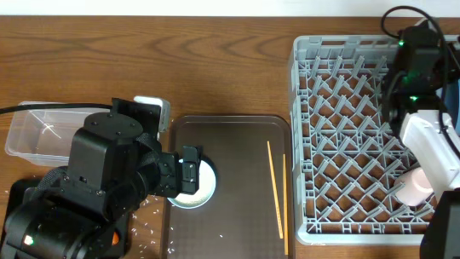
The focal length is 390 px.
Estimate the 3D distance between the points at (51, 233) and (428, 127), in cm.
50.8
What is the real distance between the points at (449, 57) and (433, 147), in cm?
24.0
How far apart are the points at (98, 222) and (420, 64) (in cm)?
52.7
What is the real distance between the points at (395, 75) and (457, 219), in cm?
29.6
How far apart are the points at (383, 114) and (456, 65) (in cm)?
16.3
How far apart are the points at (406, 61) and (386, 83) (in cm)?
6.3
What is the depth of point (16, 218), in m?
0.354
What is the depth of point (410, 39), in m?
0.612
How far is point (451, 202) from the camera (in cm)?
44.5
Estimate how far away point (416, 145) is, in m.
0.578
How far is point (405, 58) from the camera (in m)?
0.630
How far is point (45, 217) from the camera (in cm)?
35.6
